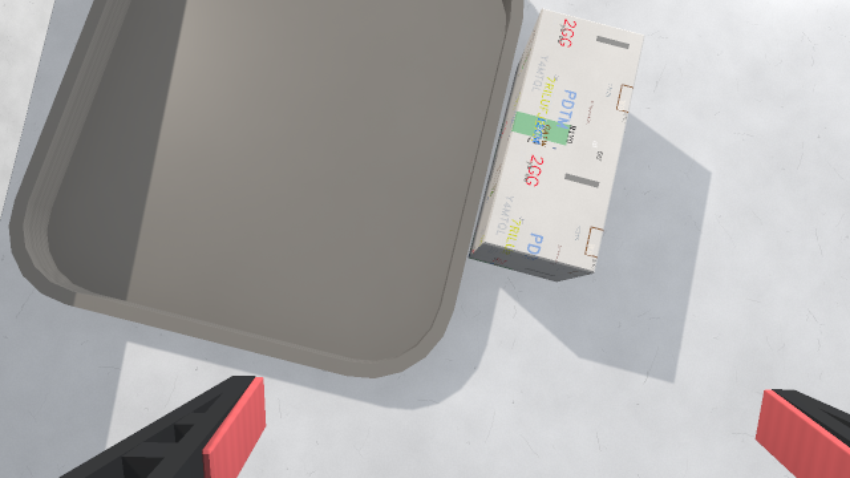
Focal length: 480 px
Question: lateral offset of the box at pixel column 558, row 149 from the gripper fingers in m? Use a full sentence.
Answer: The side-to-side move that centers the gripper on the box is 0.043 metres right.

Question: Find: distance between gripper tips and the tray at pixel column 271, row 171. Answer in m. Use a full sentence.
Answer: The tray lies roughly 0.221 metres from the fingertips.

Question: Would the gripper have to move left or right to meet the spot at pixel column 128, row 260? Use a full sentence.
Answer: To bring the tool in line with the spot at pixel column 128, row 260, nudge it left.

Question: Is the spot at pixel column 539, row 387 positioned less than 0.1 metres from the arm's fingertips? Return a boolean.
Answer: false

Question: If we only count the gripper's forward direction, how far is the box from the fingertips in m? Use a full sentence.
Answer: In the pointing direction, the distance still to close between the jaws and the box is 0.141 metres.

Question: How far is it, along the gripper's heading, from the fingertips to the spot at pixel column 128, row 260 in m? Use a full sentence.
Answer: Along where the gripper points, the separation between its tips and the spot at pixel column 128, row 260 is 0.169 metres.

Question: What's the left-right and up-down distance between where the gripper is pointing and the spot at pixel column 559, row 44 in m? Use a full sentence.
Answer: To center the spot at pixel column 559, row 44 on the tool axis, the gripper moves 0.046 metres right and 0.097 metres up.

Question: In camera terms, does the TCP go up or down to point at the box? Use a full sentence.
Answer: For pointing at the box, the required shift in the wrist image is up.

